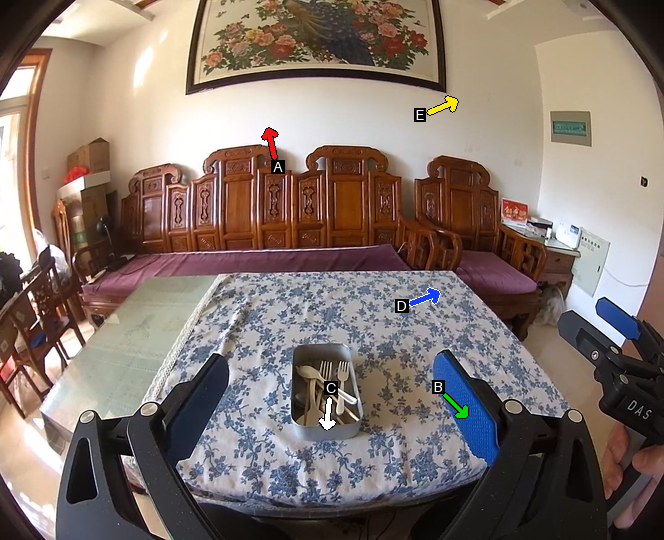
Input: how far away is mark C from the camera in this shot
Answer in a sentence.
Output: The distance from the camera to mark C comes out to 14.4 inches.
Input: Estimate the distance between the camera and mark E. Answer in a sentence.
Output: The camera sees mark E at a depth of 52.1 inches.
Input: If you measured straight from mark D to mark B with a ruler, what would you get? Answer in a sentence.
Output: The estimated distance from mark B to mark D is 33.7 inches.
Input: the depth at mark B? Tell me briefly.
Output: Mark B sits 3.1 inches from the camera.
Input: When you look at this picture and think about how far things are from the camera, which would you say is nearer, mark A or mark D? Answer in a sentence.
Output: Checking mark A against mark D, the one with less depth is mark D.
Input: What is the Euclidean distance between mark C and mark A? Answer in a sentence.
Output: The Euclidean distance from mark C to mark A measures 65.6 inches.
